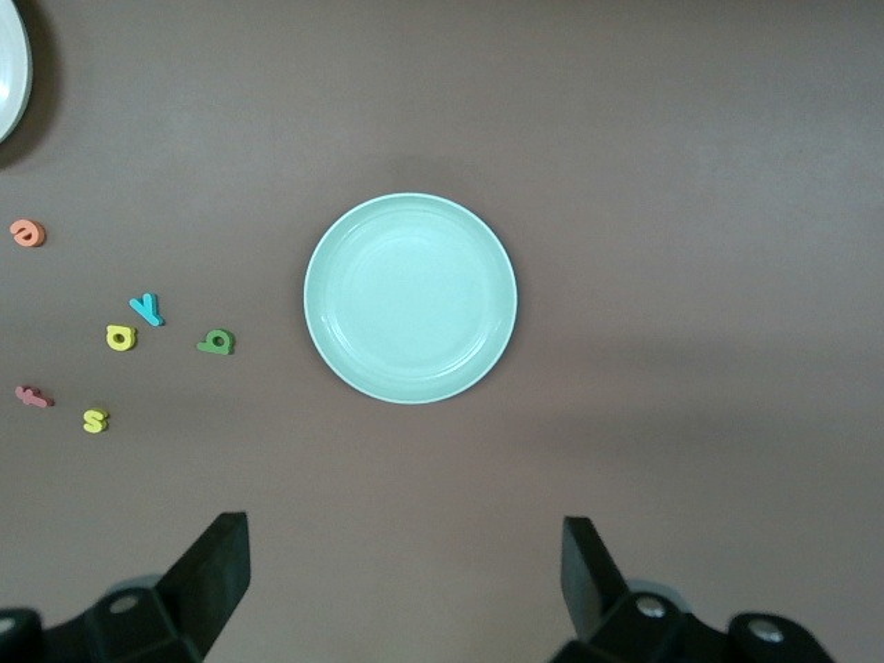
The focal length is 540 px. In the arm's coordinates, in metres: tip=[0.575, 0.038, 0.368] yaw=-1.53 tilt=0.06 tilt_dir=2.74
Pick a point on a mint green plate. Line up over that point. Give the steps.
Mint green plate: at (409, 286)
Spot straight below the gripper: (440, 331)
Error right in the picture: about -0.029 m
Error up in the picture: about 0.044 m
Picture right, in the arm's axes = (cos(yaw), sin(yaw)) = (cos(-1.53), sin(-1.53)) = (0.041, -0.999)
Picture up, in the arm's axes = (-sin(yaw), cos(yaw)) = (0.999, 0.041)
Move = error right * picture right + error up * picture up = -0.029 * (0.041, -0.999) + 0.044 * (0.999, 0.041) = (0.043, 0.031) m
New position = tip + move = (0.575, 0.038) + (0.043, 0.031) = (0.618, 0.069) m
Distance to move = sqrt(0.043^2 + 0.031^2) = 0.053 m
Lined up to begin with (within 0.02 m)? 0.053 >= 0.02, so no
